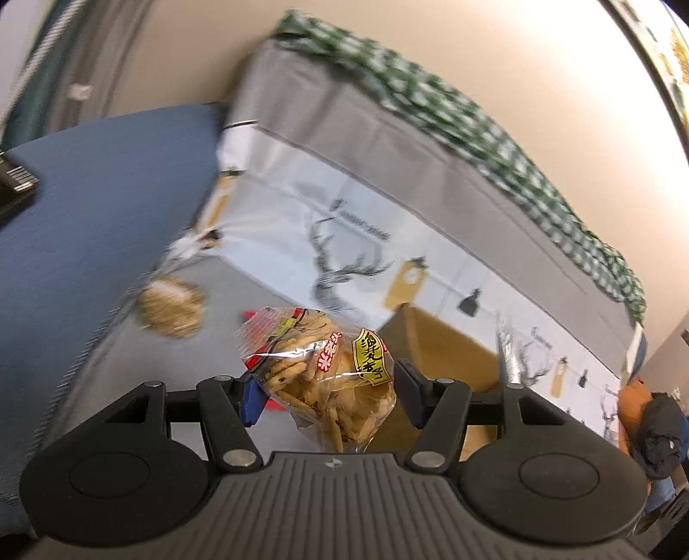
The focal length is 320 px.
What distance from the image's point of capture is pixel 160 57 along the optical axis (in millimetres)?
581

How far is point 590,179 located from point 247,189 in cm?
102.7

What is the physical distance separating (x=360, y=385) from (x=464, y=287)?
621 millimetres

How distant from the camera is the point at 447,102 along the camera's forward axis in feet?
1.858

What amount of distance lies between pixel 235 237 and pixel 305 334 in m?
0.469

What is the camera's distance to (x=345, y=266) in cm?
63.4

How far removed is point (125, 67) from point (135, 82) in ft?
0.203

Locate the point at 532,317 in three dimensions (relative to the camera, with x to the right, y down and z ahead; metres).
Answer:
(0.528, 0.079, 0.741)

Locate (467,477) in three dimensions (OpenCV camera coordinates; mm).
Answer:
(27, 39, 53)

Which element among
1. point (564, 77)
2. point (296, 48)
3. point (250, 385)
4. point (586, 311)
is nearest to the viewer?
point (250, 385)

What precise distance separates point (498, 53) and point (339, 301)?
771mm

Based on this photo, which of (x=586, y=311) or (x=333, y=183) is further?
(x=586, y=311)

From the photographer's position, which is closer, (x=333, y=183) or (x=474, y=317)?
(x=333, y=183)

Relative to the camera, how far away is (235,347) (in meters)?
0.385

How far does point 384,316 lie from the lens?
2.114ft

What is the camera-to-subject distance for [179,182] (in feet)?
1.134

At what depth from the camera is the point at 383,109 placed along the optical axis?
0.546m

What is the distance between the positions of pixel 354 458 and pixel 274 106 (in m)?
0.599

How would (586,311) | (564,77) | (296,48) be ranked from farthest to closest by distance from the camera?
(586,311) > (564,77) > (296,48)

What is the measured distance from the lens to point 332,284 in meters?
0.620

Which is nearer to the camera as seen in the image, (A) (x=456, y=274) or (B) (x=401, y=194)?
(B) (x=401, y=194)

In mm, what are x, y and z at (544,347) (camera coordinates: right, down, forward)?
(593, 168, 760)

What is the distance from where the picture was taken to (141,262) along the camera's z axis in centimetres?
30.1
